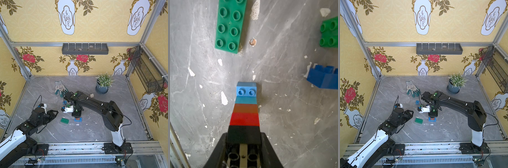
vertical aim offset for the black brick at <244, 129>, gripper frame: up by 1.2 cm
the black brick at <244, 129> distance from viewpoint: 9.0 cm
